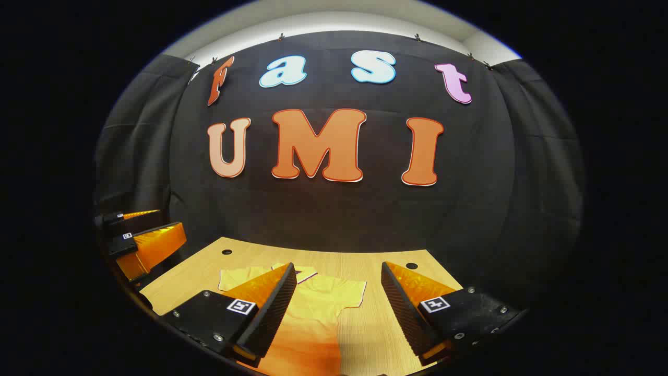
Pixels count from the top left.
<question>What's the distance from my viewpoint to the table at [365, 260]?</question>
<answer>roughly 63.4 cm</answer>
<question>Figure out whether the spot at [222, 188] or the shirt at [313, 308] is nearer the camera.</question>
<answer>the shirt at [313, 308]</answer>
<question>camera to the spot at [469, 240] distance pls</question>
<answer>roughly 63.1 cm</answer>
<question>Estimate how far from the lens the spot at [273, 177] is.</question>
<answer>roughly 63.2 cm</answer>
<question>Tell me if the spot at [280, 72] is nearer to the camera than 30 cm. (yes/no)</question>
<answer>no</answer>
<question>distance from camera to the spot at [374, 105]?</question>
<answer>roughly 52.7 cm</answer>
